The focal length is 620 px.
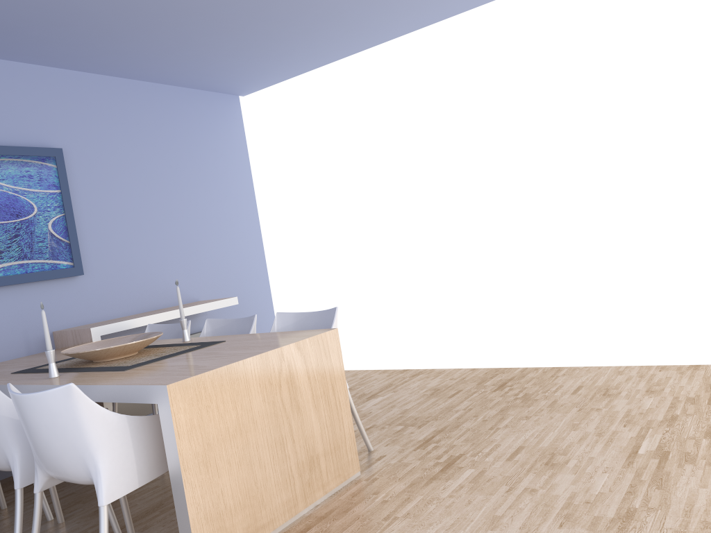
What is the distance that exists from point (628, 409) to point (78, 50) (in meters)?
4.11

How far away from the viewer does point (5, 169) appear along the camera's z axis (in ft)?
13.1

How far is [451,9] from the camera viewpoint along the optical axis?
4510 mm

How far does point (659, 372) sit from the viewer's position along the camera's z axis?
391cm

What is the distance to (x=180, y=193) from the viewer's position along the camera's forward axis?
5216 mm

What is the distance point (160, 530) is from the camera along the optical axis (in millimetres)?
2684

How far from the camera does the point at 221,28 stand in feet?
13.7

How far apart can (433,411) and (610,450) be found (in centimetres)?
126

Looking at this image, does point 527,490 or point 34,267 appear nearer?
point 527,490

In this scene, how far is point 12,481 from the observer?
3753 mm

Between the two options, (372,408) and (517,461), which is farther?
(372,408)

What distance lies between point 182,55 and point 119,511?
3.18 m

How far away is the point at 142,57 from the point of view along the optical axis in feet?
14.8

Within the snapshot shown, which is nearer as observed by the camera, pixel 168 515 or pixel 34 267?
pixel 168 515

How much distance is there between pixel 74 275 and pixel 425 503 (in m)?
3.00

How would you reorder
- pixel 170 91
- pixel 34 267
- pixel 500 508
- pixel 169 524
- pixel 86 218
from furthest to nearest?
pixel 170 91
pixel 86 218
pixel 34 267
pixel 169 524
pixel 500 508

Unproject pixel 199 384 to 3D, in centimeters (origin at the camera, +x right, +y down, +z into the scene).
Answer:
(-57, 43, 224)

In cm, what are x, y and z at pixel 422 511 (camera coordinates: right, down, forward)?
(27, 98, 247)

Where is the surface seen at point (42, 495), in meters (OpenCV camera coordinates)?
(-1.18, 0.86, 2.31)

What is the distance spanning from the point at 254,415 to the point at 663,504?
1.55 m

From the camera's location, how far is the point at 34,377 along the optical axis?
291cm

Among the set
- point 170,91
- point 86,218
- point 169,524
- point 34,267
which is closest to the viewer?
point 169,524

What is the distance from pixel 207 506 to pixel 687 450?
2.00 meters
